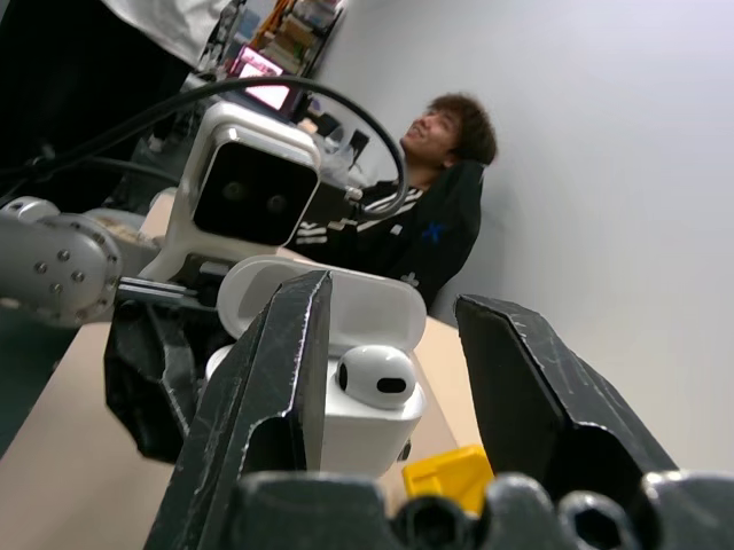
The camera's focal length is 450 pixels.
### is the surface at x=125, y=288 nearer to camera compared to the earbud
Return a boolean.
false

